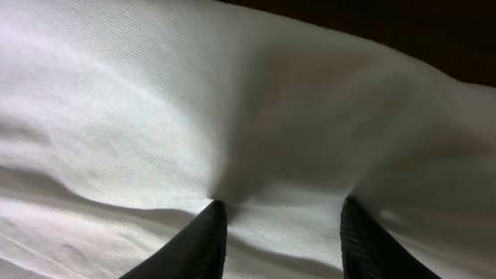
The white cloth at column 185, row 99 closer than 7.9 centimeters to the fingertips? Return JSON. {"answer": true}
